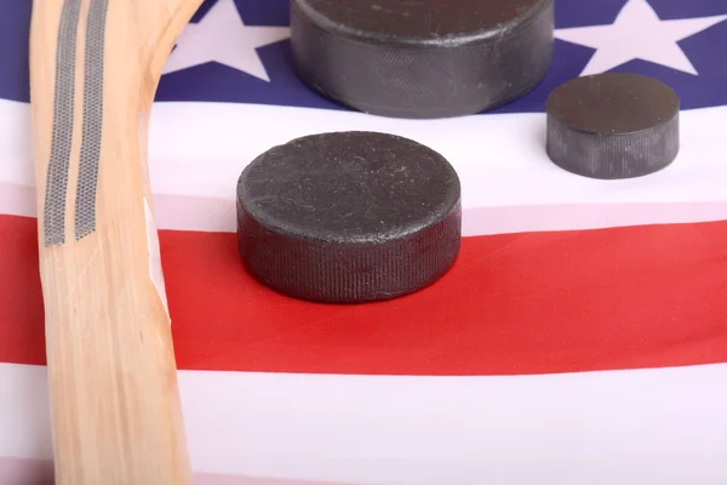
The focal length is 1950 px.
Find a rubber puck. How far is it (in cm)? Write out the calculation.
Pixel: (349, 217)
Opposite edges: (238, 220), (461, 215)
Apparent span = √((461 − 238)² + (220 − 215)²) = 223 px
Actual span ≈ 6.1 cm
Distance = focal length × actual span / apparent span = 1950 × 6.1 / 223 = 53.3 cm
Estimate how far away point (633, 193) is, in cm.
57.6
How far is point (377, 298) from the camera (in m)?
0.534
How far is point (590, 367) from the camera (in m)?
0.510
